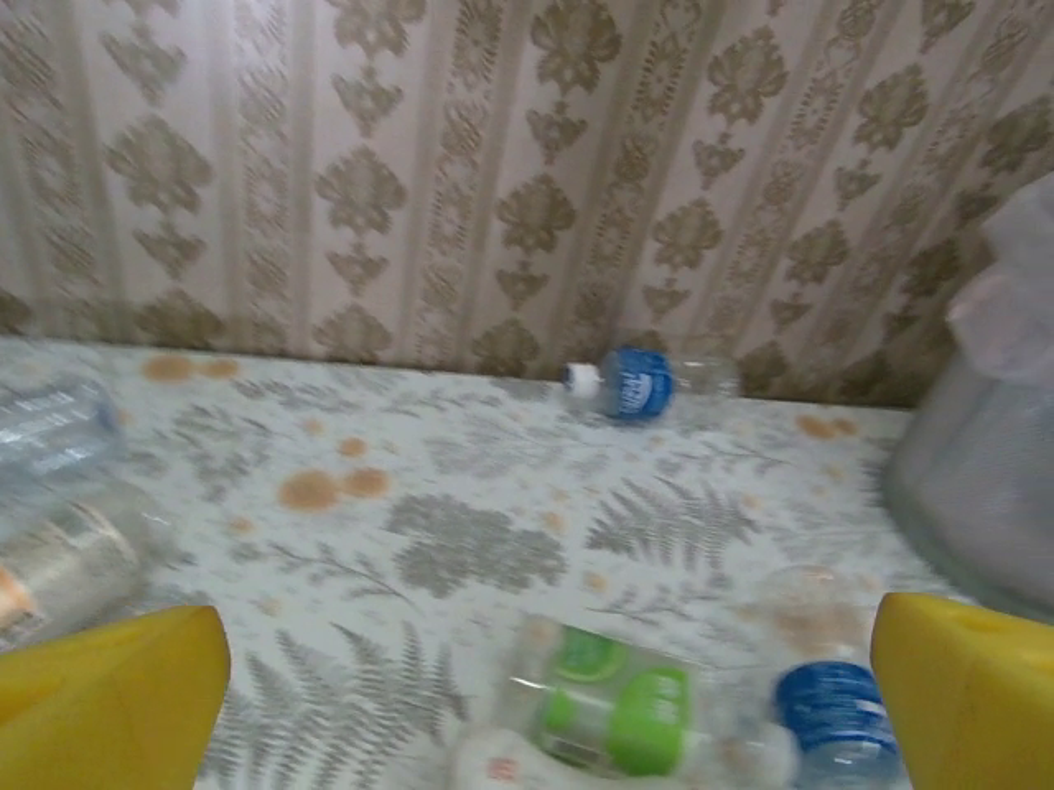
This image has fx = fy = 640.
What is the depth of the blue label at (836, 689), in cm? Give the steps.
Physical size ≈ 4.3 cm
Opposite edges: (835, 740), (837, 661)
Apparent size = √((837 - 835)² + (740 - 661)²) = 79 px
Depth = focal length · physical size / apparent size = 640 · 4.3 / 79 = 34.8 cm
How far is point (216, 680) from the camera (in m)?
0.09
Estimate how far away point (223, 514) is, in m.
0.43
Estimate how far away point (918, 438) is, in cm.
60.4
